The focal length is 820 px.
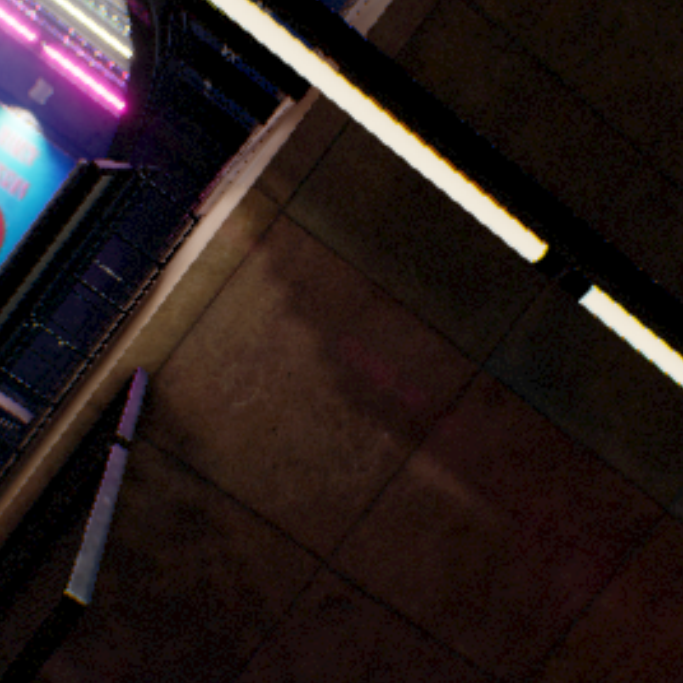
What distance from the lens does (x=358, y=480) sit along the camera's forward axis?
4.88 meters

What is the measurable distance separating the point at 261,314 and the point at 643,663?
3344 millimetres

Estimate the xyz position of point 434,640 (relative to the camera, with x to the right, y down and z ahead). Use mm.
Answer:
(551, 1823, 5180)

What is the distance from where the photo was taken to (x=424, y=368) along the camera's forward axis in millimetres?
4804

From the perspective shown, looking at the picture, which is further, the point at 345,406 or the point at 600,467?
the point at 600,467

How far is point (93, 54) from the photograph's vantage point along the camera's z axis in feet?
49.5

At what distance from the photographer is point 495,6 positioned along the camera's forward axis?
4.44m

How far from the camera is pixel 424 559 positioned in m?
5.06

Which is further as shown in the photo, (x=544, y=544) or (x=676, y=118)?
(x=544, y=544)

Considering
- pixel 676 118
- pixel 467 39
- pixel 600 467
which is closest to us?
pixel 467 39

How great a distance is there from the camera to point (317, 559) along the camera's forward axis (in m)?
4.94

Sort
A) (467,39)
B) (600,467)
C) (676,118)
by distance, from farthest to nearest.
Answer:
(600,467) → (676,118) → (467,39)

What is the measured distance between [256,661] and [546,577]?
72.7 inches

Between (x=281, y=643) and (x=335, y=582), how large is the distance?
49 cm

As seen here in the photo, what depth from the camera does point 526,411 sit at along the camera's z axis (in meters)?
4.97

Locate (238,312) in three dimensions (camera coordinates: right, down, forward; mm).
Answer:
(-592, -173, 4548)

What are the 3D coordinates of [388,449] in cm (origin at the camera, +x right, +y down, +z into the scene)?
(26, 62, 487)

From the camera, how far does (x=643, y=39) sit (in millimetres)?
4623

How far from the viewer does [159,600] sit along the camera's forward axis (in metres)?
4.82

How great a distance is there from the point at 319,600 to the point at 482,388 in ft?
5.24

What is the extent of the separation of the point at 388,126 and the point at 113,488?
1592 mm

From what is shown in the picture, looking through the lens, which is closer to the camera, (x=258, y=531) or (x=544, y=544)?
(x=258, y=531)

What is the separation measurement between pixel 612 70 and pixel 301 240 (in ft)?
6.60
